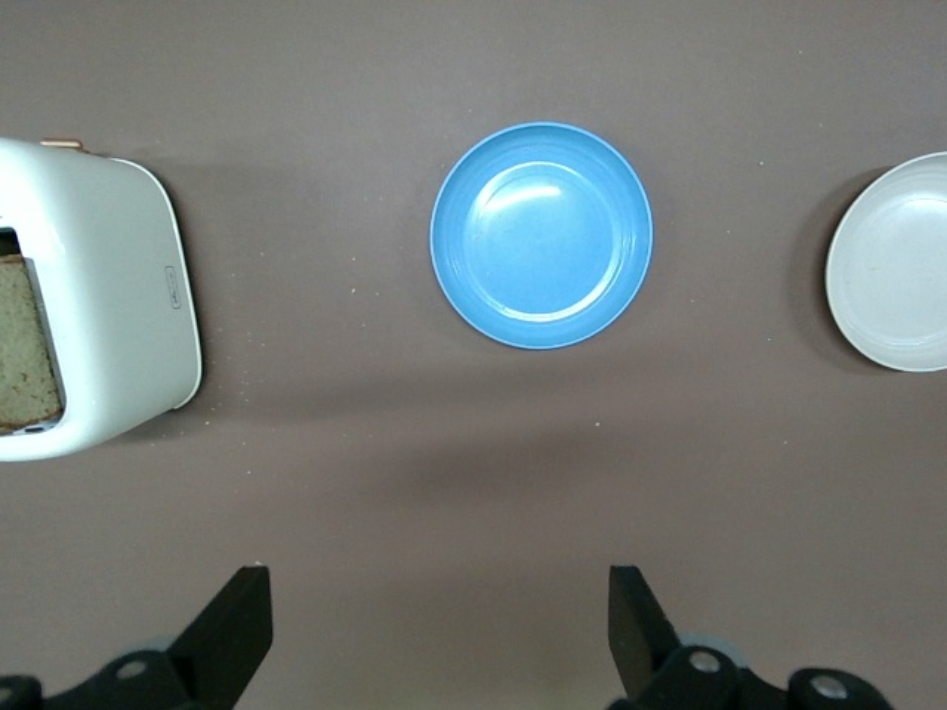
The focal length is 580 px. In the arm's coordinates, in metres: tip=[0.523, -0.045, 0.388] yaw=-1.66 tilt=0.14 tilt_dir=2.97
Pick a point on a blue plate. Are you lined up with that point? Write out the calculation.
Blue plate: at (540, 222)
Going straight down, the gripper lands at: (472, 333)
Gap right in the image ≈ 0.066 m
Gap up in the image ≈ 0.102 m
Image right, in the arm's axes = (cos(yaw), sin(yaw)) = (cos(-1.66), sin(-1.66)) = (-0.089, -0.996)
Image up, in the arm's axes = (-sin(yaw), cos(yaw)) = (0.996, -0.089)
Move = gap right × image right + gap up × image up = 0.066 × (-0.089, -0.996) + 0.102 × (0.996, -0.089) = (0.096, -0.075) m
Goal = tip + move = (0.523, -0.045) + (0.096, -0.075) = (0.619, -0.120) m
Distance to move = √(0.096² + (-0.075)²) = 0.122 m
Lined up (within 0.02 m)? 0.122 ≥ 0.02, so no
